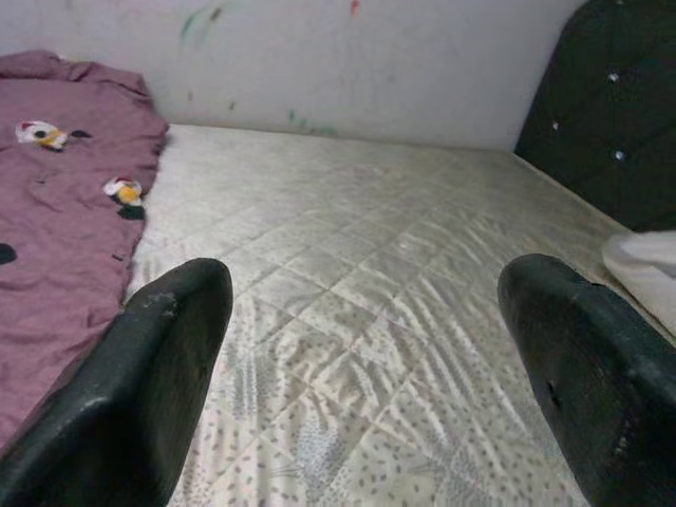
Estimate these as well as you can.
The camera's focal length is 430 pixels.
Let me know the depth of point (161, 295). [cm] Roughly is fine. The depth is 8 cm.
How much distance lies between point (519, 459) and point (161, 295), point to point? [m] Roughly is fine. Just about 0.56 m.
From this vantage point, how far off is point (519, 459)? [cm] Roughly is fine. Approximately 51 cm.
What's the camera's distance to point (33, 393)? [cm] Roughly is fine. Roughly 46 cm from the viewpoint.
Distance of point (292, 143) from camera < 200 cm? yes
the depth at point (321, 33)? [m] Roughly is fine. I'd estimate 1.24 m.
